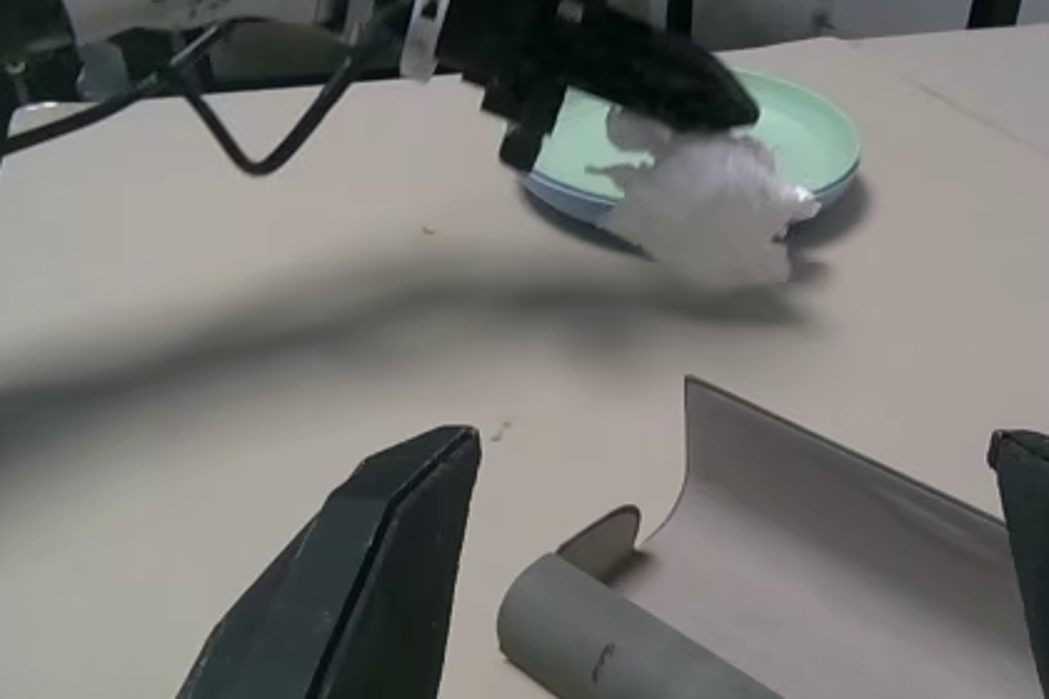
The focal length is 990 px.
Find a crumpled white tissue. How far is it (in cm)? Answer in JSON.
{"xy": [713, 208], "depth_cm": 38.3}
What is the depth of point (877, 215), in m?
0.517
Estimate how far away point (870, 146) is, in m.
0.604
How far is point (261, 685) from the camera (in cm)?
7.7
